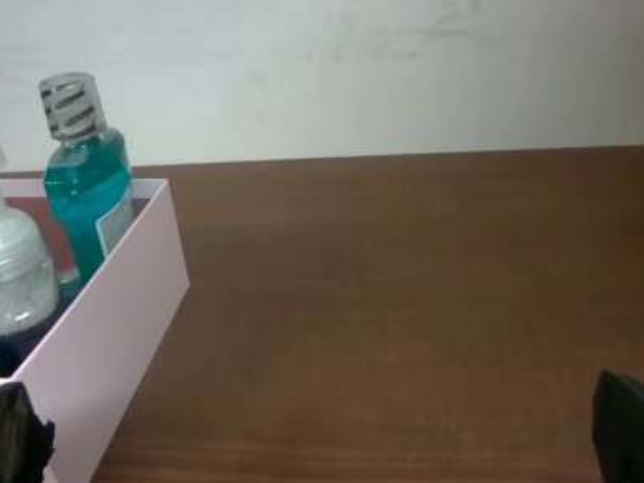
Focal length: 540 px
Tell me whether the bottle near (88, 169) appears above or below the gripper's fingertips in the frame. Above.
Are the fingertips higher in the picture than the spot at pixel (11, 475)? Yes.
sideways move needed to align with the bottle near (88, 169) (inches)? Left 5 inches.
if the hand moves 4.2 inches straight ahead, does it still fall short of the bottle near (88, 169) Yes.
